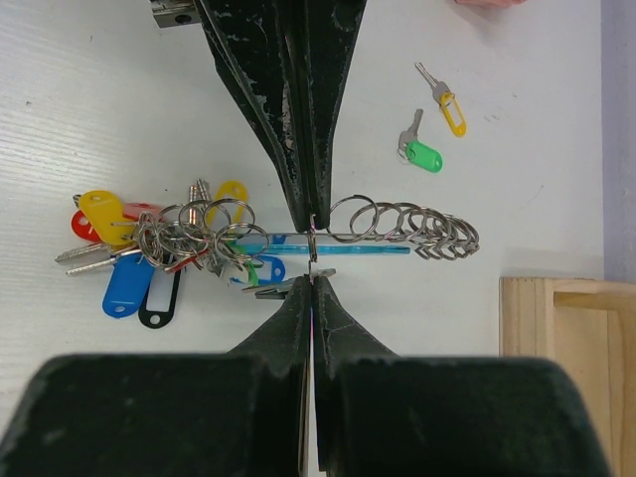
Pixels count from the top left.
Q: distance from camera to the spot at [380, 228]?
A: Around 0.350 m
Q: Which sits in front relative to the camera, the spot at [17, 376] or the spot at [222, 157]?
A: The spot at [17, 376]
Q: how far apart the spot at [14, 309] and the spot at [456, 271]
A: Around 0.359 m
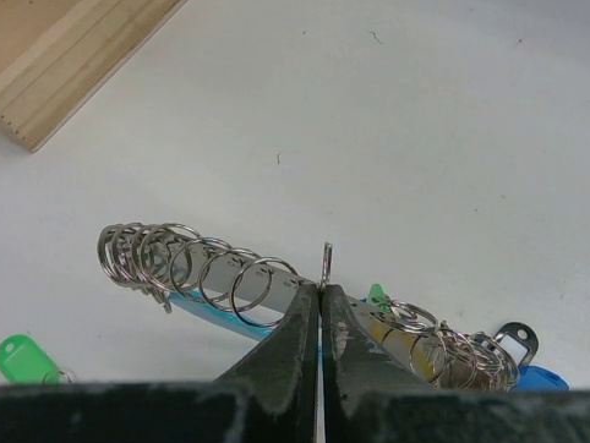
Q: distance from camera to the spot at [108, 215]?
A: Around 0.328 m
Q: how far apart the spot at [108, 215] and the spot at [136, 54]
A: Around 0.153 m
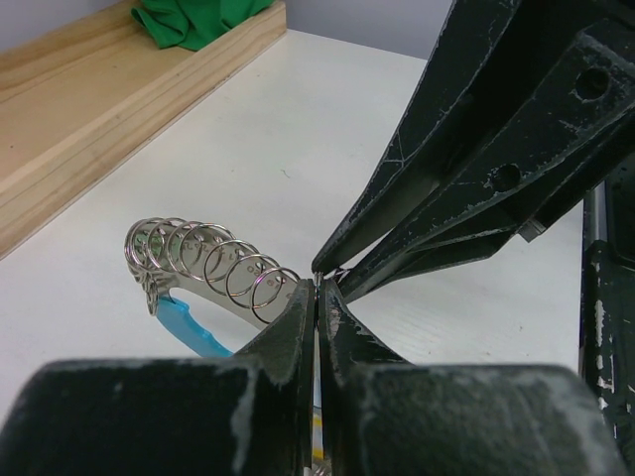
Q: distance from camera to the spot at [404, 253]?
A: Around 0.142 m
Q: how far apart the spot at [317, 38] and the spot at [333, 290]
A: Around 0.655 m
